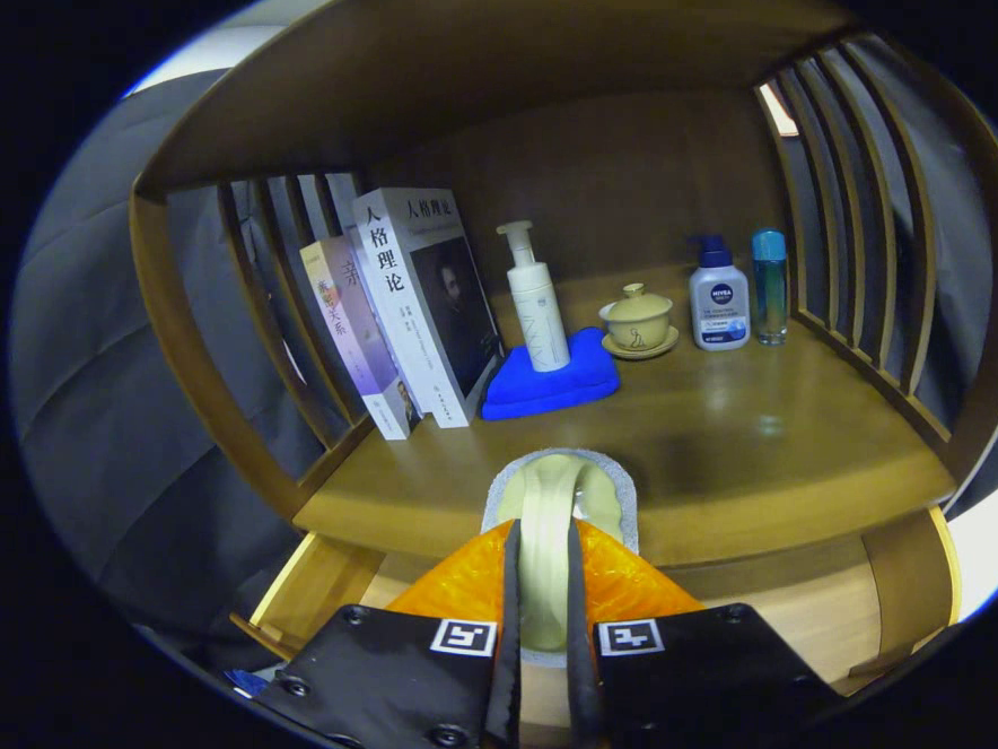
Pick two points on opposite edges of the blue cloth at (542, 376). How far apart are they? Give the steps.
Real size ≈ 13.1 cm
Edge pixels: (487, 392), (612, 358)
Size in pixels = √((612 - 487)² + (392 - 358)²) = 130 px
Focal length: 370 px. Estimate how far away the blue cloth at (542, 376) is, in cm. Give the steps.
Depth = focal length × real size / size in pixels = 370 × 13.1 / 130 = 37.3 cm
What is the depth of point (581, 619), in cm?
7.0
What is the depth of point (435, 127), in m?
0.331
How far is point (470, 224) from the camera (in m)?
0.429
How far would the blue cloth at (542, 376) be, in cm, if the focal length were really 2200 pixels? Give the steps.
Depth = focal length × real size / size in pixels = 2200 × 13.1 / 130 = 221.7 cm
